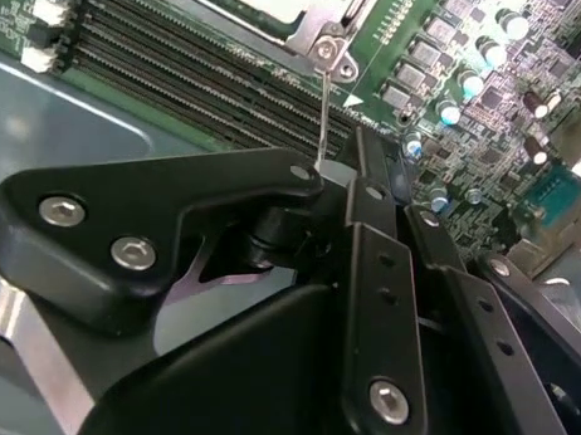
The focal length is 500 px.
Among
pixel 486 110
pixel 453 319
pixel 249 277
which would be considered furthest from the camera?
pixel 486 110

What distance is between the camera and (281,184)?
10.5 cm

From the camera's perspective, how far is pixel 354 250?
9.1cm

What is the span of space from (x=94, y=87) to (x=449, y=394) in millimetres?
188

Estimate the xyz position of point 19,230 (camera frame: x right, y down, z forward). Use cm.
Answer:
(-3.6, 0.2, 6.9)

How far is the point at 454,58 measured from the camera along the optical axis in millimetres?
190

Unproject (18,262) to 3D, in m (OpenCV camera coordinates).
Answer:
(-0.037, 0.006, 0.071)

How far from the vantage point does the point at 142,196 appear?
0.084m

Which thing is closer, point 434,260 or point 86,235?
point 86,235

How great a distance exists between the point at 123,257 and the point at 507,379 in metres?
0.060

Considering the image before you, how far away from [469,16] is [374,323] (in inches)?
5.89

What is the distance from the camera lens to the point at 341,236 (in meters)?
0.102

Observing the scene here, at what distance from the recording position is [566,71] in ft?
0.617

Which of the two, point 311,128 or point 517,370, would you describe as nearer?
point 517,370

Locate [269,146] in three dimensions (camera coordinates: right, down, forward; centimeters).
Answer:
(-0.9, -3.1, 22.0)

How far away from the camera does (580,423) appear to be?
3.46 inches

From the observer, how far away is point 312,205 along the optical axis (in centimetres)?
11.2

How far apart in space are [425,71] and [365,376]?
157 mm

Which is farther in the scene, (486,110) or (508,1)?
(486,110)

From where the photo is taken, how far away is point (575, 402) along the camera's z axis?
90mm

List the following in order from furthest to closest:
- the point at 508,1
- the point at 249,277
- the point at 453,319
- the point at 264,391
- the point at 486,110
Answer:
the point at 486,110
the point at 508,1
the point at 249,277
the point at 453,319
the point at 264,391

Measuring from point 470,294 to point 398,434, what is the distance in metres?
0.041

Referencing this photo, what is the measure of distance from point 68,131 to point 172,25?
0.057m
